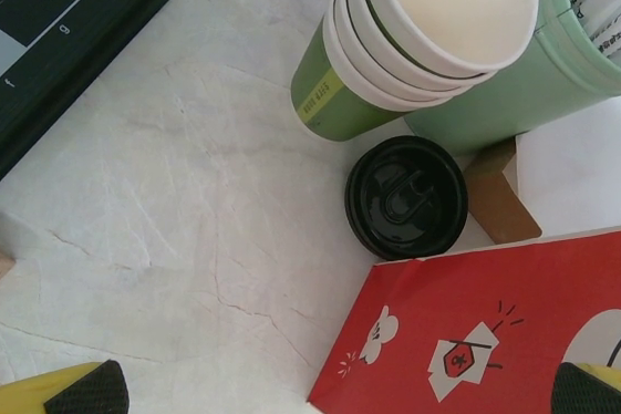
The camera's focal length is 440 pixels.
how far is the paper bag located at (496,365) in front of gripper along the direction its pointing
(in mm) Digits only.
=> 63
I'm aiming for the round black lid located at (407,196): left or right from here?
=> right
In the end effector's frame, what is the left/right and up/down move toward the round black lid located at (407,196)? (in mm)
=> right 53 and down 52
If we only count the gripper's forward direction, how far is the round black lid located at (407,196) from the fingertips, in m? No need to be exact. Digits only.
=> 0.23
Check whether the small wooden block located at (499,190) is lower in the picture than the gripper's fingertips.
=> no
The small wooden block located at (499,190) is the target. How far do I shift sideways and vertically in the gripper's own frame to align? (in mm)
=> right 123 and down 49
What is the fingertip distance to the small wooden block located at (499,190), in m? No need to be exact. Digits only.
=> 0.27
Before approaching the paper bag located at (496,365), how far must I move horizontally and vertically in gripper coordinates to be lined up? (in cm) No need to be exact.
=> right 6 and down 6
